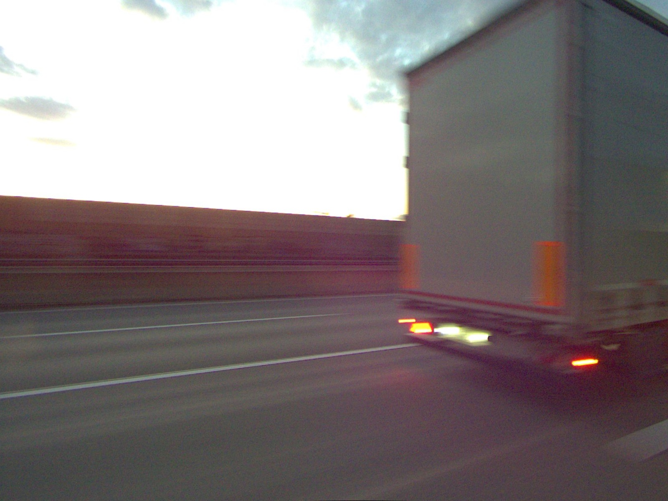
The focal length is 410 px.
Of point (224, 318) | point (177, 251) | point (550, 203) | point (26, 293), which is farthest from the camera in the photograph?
point (177, 251)

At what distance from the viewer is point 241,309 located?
437 inches

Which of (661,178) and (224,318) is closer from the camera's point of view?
(661,178)

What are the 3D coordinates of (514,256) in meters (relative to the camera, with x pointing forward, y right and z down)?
(3.05, 1.39, 0.05)

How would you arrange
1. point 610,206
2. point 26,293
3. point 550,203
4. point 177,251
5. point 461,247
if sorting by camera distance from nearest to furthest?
point 461,247 < point 550,203 < point 610,206 < point 26,293 < point 177,251

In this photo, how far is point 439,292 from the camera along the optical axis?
111 inches

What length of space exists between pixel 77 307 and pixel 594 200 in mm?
12074

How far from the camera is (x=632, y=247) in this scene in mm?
3950

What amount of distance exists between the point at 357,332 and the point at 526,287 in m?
1.41

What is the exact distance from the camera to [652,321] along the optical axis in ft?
13.6

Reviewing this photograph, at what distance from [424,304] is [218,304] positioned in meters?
9.96

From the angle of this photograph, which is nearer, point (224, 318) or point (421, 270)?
point (421, 270)

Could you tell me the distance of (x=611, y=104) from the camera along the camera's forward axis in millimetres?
3706

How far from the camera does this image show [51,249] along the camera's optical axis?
30127mm

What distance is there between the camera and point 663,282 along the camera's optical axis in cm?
415

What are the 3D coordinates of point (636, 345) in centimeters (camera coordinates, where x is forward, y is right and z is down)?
(409, 318, 96)

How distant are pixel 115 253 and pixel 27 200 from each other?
20.1ft

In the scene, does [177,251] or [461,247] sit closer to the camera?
[461,247]

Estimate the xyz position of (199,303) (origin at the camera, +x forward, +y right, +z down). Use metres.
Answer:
(12.28, -3.88, 1.49)

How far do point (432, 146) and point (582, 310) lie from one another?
1.95m

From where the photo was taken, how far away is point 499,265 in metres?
3.01

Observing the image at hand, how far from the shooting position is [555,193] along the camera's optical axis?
332 cm

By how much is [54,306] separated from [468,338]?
11802 mm
